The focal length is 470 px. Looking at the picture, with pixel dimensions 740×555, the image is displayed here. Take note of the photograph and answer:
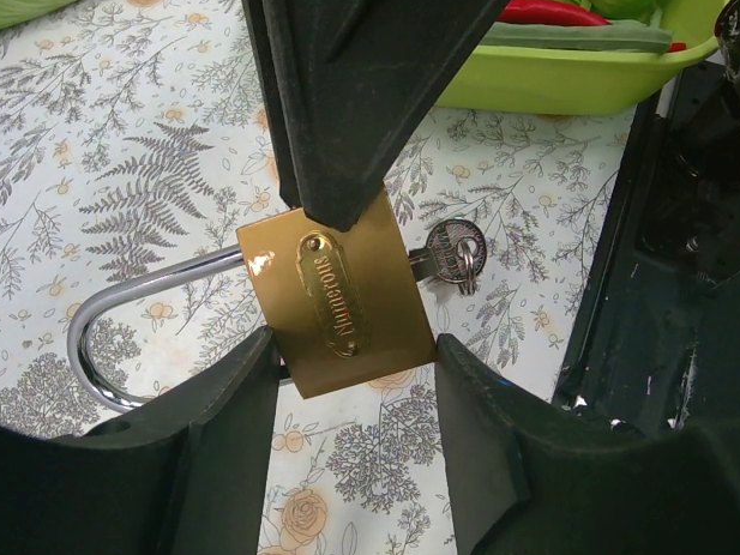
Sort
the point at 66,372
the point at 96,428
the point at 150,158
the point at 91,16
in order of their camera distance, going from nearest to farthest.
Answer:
the point at 96,428, the point at 66,372, the point at 150,158, the point at 91,16

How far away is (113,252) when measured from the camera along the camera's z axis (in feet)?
1.137

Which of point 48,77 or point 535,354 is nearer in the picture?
point 535,354

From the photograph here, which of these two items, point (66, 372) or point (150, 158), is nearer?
point (66, 372)

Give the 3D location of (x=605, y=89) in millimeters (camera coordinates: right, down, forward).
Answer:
(170, -136, 342)

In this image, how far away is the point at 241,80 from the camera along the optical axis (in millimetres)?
412

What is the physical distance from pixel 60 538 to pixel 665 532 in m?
0.058

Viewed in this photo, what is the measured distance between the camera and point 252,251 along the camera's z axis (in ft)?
0.436

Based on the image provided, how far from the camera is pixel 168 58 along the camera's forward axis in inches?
16.72

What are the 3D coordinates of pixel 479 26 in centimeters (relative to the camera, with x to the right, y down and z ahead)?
(2.3, -5.2, 9.8)

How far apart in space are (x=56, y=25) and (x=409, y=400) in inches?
18.81

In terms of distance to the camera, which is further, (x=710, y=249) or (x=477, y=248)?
(x=710, y=249)

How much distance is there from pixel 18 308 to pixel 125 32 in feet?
0.907

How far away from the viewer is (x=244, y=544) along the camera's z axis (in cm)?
10.2

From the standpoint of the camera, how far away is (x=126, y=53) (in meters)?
0.428

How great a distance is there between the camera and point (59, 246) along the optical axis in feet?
1.145

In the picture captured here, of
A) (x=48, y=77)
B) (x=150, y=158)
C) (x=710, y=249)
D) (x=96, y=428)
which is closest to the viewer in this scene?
(x=96, y=428)

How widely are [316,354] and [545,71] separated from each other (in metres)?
0.283

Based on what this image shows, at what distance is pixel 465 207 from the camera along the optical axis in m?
0.358

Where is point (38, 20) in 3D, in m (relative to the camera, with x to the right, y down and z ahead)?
(-0.319, -0.247, 0.446)

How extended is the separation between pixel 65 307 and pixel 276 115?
0.279 metres

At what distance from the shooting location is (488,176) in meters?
0.369

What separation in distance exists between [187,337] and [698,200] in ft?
1.267
